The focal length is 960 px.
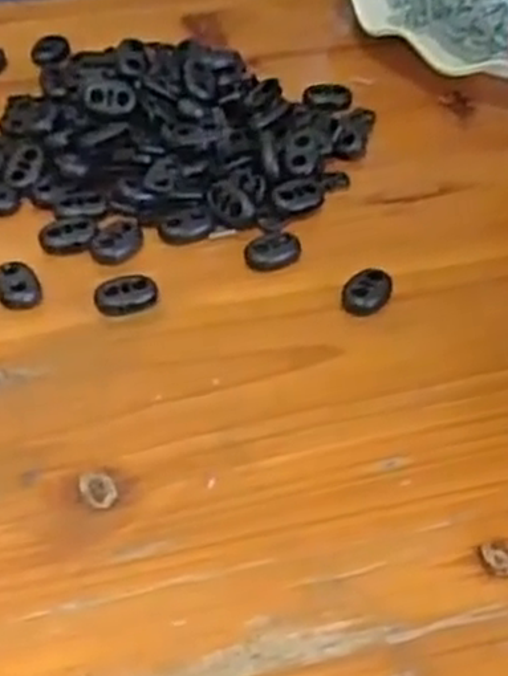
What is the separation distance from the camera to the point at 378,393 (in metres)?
0.313

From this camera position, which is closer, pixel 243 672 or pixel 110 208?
pixel 243 672

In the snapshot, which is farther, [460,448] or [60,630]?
[460,448]

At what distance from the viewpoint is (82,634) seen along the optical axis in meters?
0.252

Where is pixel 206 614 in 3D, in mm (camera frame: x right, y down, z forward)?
(-13, 75, 255)

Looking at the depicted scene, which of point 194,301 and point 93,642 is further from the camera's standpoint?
point 194,301

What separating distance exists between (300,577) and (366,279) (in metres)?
0.123

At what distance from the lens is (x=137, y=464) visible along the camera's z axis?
0.292 m

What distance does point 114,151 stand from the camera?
0.386 m

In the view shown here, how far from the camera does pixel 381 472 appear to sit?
290mm

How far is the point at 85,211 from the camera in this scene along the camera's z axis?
378 mm

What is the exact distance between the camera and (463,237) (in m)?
0.375

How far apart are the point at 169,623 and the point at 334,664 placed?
0.150ft

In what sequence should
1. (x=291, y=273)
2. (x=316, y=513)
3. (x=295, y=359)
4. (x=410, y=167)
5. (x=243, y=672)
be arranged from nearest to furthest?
(x=243, y=672), (x=316, y=513), (x=295, y=359), (x=291, y=273), (x=410, y=167)

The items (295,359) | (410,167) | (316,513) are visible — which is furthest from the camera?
(410,167)

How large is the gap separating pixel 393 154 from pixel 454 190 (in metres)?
0.034

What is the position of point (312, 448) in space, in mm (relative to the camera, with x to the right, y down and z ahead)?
(18, 35, 297)

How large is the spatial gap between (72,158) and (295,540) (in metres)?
0.192

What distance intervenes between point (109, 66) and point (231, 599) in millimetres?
253

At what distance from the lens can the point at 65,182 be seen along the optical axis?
1.260ft

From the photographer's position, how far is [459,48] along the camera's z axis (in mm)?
448

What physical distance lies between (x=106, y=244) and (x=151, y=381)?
0.067 metres

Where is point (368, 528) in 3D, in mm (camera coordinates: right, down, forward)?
(33, 55, 275)
